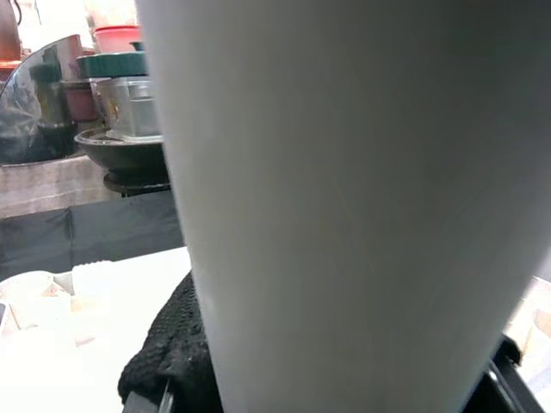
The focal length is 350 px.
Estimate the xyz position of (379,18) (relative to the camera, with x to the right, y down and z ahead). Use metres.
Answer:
(0.011, -0.021, 0.039)

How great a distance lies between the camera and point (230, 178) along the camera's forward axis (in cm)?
5.0

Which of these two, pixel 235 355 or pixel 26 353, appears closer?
pixel 235 355

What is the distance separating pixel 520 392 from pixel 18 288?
0.42m

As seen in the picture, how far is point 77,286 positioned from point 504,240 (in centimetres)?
39.3

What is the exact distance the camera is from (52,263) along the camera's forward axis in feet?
1.50

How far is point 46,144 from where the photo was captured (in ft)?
3.21

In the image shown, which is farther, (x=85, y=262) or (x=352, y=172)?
(x=85, y=262)

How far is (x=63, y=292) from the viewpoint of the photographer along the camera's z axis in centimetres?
35.1

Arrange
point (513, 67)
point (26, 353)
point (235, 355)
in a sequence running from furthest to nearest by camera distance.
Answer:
1. point (26, 353)
2. point (235, 355)
3. point (513, 67)

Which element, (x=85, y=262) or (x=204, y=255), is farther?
(x=85, y=262)

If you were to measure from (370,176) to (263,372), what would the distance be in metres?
0.04

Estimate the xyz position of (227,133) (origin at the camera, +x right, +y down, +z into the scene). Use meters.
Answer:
(-0.007, -0.010, 0.048)

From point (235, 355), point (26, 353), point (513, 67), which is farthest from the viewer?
point (26, 353)

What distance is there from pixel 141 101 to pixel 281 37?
2.705 ft

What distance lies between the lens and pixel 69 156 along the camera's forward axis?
103.3cm

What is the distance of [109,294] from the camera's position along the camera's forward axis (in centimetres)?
33.6

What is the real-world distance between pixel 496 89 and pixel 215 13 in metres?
0.04

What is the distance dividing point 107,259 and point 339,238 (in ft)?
1.60

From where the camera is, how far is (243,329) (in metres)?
0.06

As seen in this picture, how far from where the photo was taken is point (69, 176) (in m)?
1.02

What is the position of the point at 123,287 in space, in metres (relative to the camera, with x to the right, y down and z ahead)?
(-0.152, 0.081, 0.344)

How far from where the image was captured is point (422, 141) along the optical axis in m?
0.04
